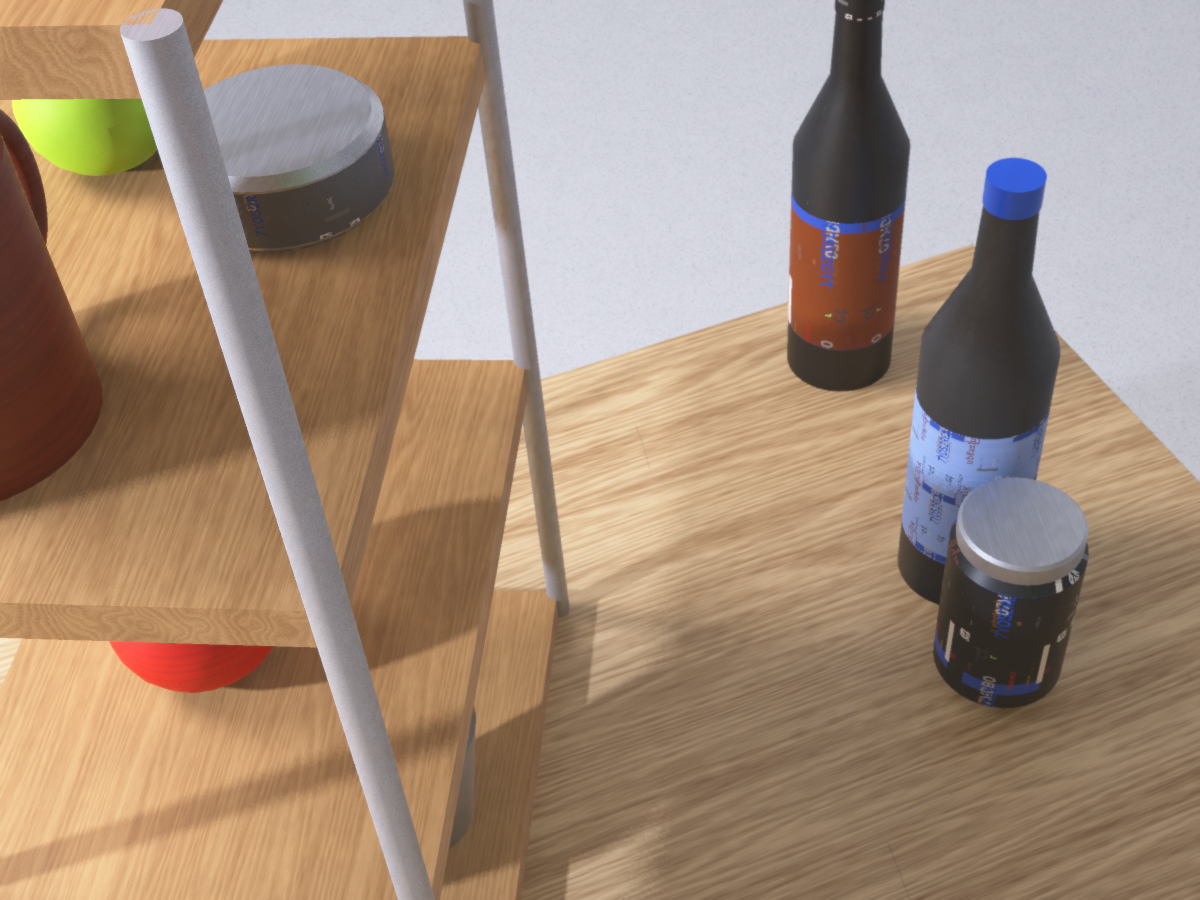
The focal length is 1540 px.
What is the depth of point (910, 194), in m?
2.409
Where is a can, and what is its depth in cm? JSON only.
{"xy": [301, 153], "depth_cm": 57.4}
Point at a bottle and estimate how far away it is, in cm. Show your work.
Pixel: (980, 376)
Opposite edges: (918, 374), (1053, 389)
Apparent size = √((1053 − 918)² + (389 − 374)²) = 136 px
Actual size ≈ 7.3 cm
Depth = focal length × actual size ÷ apparent size = 1540 × 7.3 ÷ 136 = 82.7 cm
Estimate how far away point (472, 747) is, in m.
0.801
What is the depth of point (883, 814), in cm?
86.5
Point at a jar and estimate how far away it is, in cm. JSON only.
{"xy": [1010, 591], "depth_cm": 83.2}
